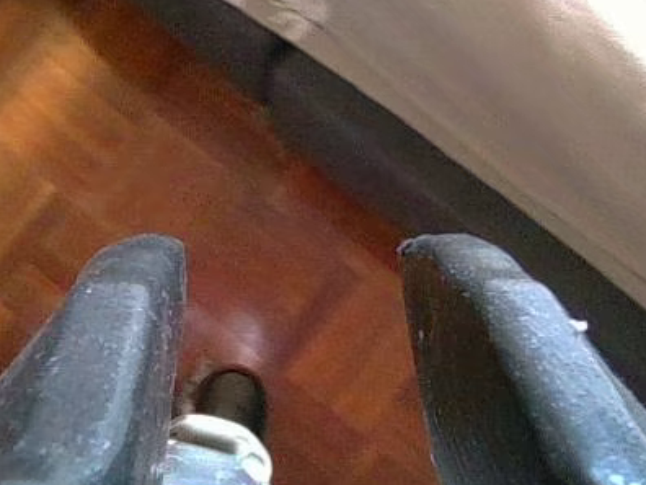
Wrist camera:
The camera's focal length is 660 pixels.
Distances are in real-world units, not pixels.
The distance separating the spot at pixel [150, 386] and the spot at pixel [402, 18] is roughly 326 millimeters.
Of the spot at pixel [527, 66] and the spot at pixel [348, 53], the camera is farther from the spot at pixel [348, 53].
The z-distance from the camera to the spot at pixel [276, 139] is 695 millimeters.
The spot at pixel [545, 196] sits 426 millimeters from the camera.
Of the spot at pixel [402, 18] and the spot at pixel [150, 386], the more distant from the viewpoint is the spot at pixel [402, 18].
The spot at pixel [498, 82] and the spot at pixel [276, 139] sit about 376 millimeters from each other.
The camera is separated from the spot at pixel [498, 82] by 348 millimeters.
